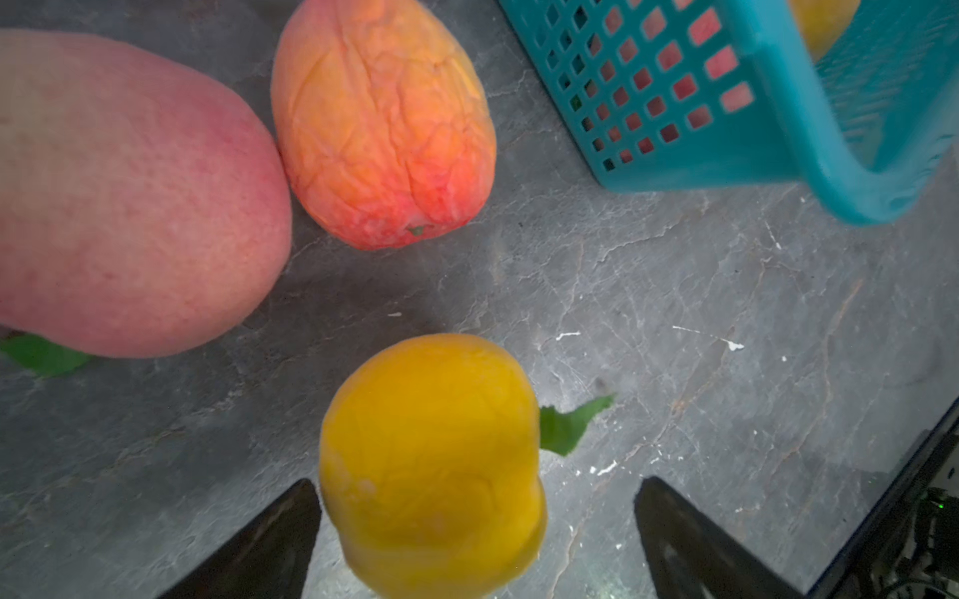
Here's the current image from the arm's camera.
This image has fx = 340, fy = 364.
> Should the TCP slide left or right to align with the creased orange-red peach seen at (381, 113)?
left
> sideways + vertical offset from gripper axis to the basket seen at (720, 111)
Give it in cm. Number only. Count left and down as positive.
(-7.6, -9.1)
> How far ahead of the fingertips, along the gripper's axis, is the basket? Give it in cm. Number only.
5.6
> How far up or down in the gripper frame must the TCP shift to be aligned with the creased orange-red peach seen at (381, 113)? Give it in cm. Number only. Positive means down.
-9.0
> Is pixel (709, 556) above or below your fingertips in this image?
below
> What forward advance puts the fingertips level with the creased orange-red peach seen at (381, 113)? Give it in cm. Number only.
3.6
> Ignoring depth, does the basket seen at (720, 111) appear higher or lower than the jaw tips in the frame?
higher
